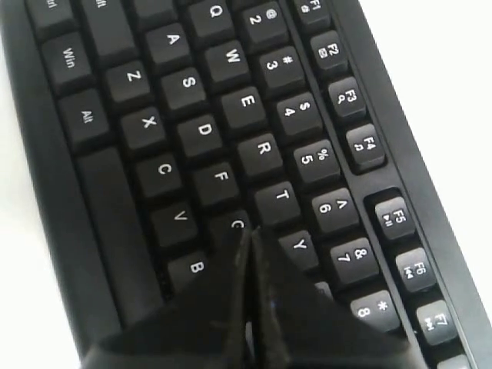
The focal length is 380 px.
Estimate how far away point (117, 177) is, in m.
0.14
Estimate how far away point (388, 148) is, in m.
0.14
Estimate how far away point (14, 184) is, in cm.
15.5
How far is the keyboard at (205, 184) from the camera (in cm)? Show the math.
True size ~ 14.8 cm
Endpoints: (34, 184), (431, 184)
Size in the image = 431 - 34 = 397 px
Distance = focal length * true size / size in the image = 380 * 14.8 / 397 = 14.2 cm
